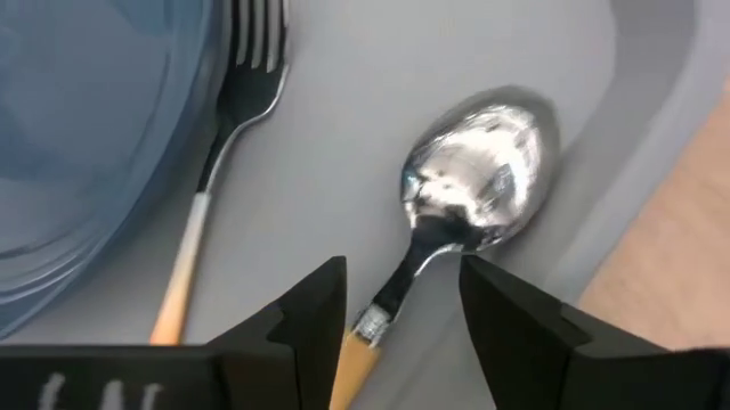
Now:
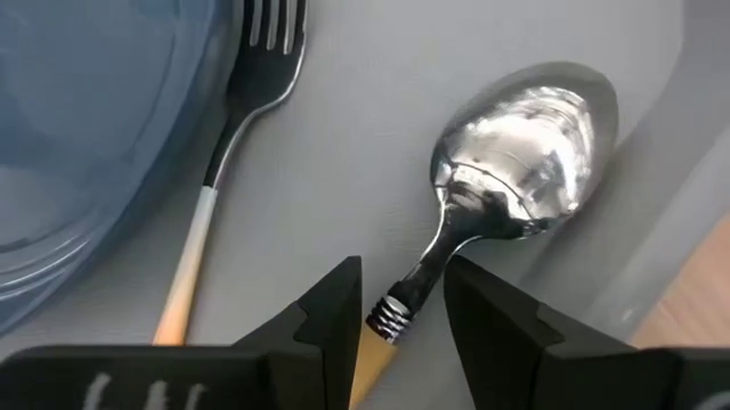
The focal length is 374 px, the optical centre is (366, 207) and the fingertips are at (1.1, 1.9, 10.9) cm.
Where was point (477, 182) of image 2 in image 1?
[440, 196]
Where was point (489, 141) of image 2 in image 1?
[452, 156]
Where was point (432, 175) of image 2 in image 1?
[401, 190]
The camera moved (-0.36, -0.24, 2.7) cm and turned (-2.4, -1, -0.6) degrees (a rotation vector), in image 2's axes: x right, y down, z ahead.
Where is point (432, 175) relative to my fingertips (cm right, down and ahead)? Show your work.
Match in image 1: (401, 190)
Lens distortion: small
Corrected for the turn = (401, 190) rotated by (2.4, 1, 0.6) degrees = (408, 175)
Parallax in x = 408 - 432 = -24 px
Pixels from centre = 408 - 366 = 42 px
Depth = (focal length · move right - pixels from centre · move ahead) / parallax = (374 · (-0.36) - 42 · 2.7) / (-24) = (-134.64 - 113.4) / (-24) = -248.04 / (-24) = 10.3 cm
Right of the camera = (x - centre x) · depth / focal length = (432 - 366) · 10.3 / 374 = 1.8 cm
Down from the camera = (y - centre y) · depth / focal length = (175 - 207) · 10.3 / 374 = -0.9 cm
Offset = (right, down, depth) - fingertips = (1.8, -0.9, 10.3) - (1.1, 1.9, 10.9) = (0.7, -2.8, -0.6) cm
If I closed now, would that point be between the fingertips? no
